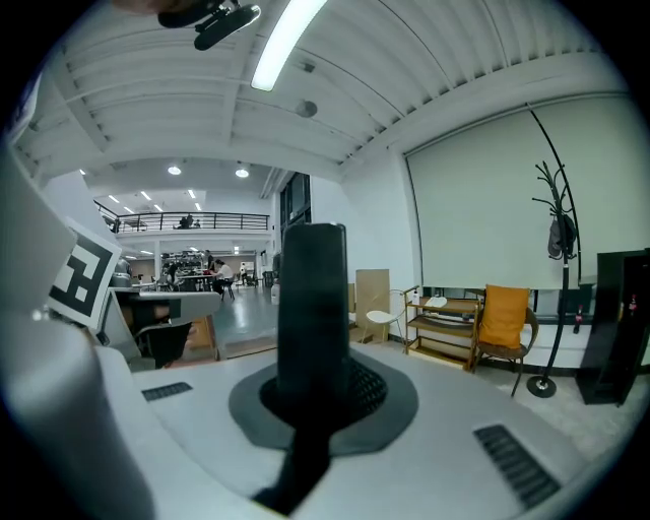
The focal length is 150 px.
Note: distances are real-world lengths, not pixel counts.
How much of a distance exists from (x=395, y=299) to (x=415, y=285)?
331mm

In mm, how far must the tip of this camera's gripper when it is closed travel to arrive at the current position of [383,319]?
1760

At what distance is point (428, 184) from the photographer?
1.617m

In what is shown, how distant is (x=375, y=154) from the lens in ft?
6.576

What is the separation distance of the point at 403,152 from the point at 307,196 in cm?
332.0

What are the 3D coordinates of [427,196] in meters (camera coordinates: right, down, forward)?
(1.264, -0.845, 1.654)

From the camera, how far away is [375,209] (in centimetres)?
212.7

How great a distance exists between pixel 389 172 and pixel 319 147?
1144mm

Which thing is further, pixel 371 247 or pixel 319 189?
pixel 319 189

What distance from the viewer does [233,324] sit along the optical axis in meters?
2.138

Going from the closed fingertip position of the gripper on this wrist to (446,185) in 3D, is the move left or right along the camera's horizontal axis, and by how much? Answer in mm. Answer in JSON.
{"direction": "right", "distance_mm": 1418}

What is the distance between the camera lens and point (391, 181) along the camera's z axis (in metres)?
1.855

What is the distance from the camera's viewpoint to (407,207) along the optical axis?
1.708 m

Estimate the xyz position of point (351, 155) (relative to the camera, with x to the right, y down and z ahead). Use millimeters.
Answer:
(415, -1810, 2261)

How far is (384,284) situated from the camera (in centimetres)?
202.4

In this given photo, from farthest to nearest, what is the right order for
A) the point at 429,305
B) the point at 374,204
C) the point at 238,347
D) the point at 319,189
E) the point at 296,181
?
the point at 296,181 > the point at 319,189 > the point at 374,204 > the point at 238,347 > the point at 429,305

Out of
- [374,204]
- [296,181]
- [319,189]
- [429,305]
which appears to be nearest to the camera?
[429,305]

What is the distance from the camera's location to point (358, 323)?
235.2cm

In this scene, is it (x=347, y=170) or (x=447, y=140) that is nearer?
(x=447, y=140)

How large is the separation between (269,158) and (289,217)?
3840mm

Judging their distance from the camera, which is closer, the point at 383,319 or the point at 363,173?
the point at 383,319

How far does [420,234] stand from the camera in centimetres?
176.8

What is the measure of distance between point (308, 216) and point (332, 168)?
217.7 cm

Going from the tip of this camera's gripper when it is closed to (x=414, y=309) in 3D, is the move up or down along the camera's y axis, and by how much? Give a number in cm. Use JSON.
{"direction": "down", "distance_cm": 49.2}

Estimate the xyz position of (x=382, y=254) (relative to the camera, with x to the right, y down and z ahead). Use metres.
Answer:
(0.768, -0.120, 2.063)

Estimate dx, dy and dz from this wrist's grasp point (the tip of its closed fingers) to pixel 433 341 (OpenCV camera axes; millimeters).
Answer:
(1219, 849, 1331)

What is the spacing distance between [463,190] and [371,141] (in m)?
1.486
